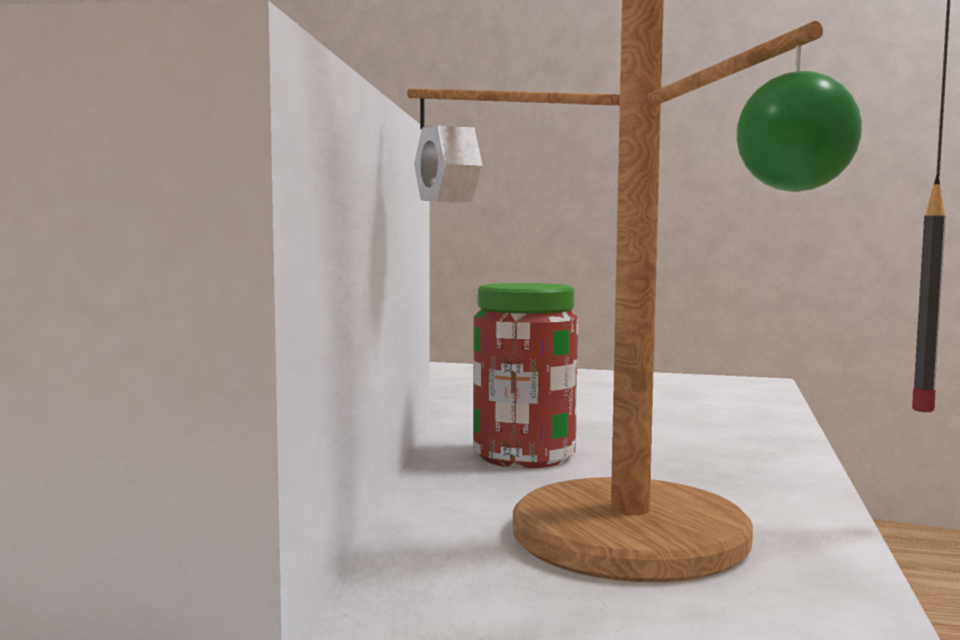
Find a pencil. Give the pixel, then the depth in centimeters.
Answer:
(929,302), 42.4 centimeters

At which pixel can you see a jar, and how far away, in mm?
(525, 374), 529 mm

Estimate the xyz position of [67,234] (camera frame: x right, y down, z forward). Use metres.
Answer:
(-0.135, -0.028, 0.283)

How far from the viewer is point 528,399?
0.53m

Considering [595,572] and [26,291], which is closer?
[26,291]

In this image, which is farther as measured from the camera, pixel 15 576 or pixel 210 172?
pixel 15 576

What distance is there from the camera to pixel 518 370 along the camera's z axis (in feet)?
1.74

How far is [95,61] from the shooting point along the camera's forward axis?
0.28 meters

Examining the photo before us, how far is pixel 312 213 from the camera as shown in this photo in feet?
1.06

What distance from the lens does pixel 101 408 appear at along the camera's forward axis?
0.947 ft

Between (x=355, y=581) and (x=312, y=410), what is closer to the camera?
(x=312, y=410)

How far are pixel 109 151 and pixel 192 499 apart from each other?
0.12 metres

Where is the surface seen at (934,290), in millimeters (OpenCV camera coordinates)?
(222, -14, 423)

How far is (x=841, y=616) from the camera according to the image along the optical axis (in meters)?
0.34

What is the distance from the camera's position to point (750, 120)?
1.007ft

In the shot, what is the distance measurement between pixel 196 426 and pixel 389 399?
21.1 cm

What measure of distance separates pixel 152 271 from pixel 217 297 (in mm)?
23

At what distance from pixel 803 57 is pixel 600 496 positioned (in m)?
2.38

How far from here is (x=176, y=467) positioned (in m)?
0.29
